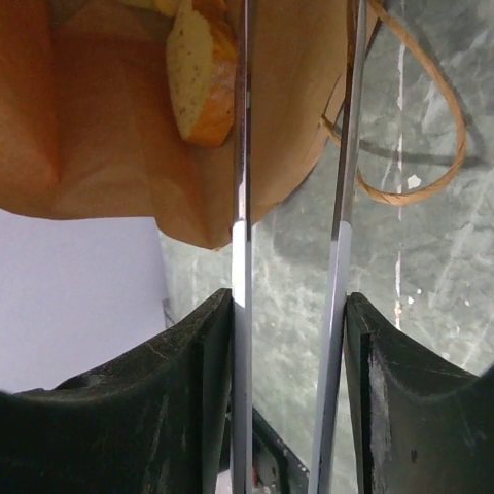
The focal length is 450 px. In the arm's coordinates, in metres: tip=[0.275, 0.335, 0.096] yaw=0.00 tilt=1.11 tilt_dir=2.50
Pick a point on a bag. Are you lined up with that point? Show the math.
Bag: pixel (18, 97)
Going straight down, the gripper lands at: (467, 257)
Gap right in the picture ≈ -0.190 m
Gap up in the picture ≈ 0.068 m
Picture right, in the arm's axes = (cos(yaw), sin(yaw)) = (cos(0.00), sin(0.00)) = (1.000, 0.000)
Picture up, in the arm's axes = (-sin(yaw), cos(yaw)) = (0.000, 1.000)
Move = gap right × picture right + gap up × picture up = -0.190 × (1.000, 0.000) + 0.068 × (0.000, 1.000) = (-0.190, 0.068) m
Goal = tip + move = (0.275, 0.335) + (-0.190, 0.068) = (0.085, 0.403) m
Length of the move = √((-0.190)² + 0.068²) = 0.202 m
Lined up (within 0.02 m)? 0.202 ≥ 0.02, so no
